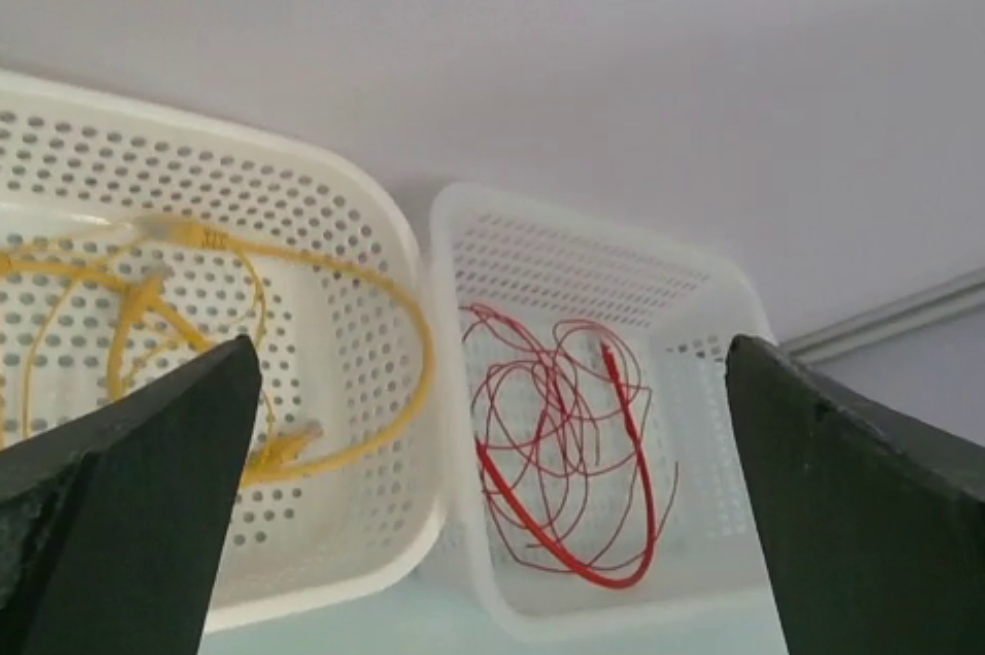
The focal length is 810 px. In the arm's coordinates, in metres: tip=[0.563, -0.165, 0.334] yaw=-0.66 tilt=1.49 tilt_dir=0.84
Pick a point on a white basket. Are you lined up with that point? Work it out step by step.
White basket: at (540, 262)
Spot straight below the gripper: (39, 611)
Gap right in the image: about 0.249 m
Gap up in the image: about 0.254 m
Image right, in the arm's axes = (cos(yaw), sin(yaw)) = (cos(-0.66), sin(-0.66)) = (0.790, -0.613)
Image up, in the arm's axes = (-sin(yaw), cos(yaw)) = (0.613, 0.790)
Move = gap right * image right + gap up * image up = 0.249 * (0.790, -0.613) + 0.254 * (0.613, 0.790) = (0.352, 0.048) m
New position = tip + move = (0.563, -0.165) + (0.352, 0.048) = (0.915, -0.117) m
Length of the move = sqrt(0.352^2 + 0.048^2) = 0.355 m
Lined up (within 0.02 m)? 0.355 >= 0.02, so no
